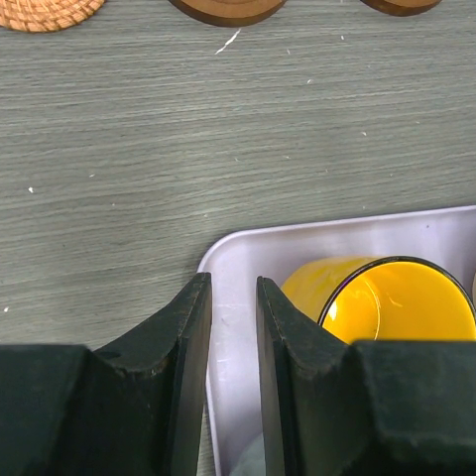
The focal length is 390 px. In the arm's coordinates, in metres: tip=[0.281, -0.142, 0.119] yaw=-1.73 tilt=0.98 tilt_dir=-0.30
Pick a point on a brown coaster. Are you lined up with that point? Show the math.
Brown coaster: at (24, 15)
Spot straight below the gripper: (200, 278)
Gap right in the picture: about -0.111 m
Gap up in the picture: about 0.157 m
Picture right, in the arm's axes = (cos(yaw), sin(yaw)) = (cos(-1.73), sin(-1.73)) = (-0.159, -0.987)
Picture up, in the arm's axes = (-sin(yaw), cos(yaw)) = (0.987, -0.159)
Move = gap right * picture right + gap up * picture up = -0.111 * (-0.159, -0.987) + 0.157 * (0.987, -0.159) = (0.173, 0.085) m
New position = tip + move = (0.281, -0.142) + (0.173, 0.085) = (0.454, -0.057) m
Distance to move = sqrt(0.173^2 + 0.085^2) = 0.193 m
Lined up (within 0.02 m)? 0.193 >= 0.02, so no
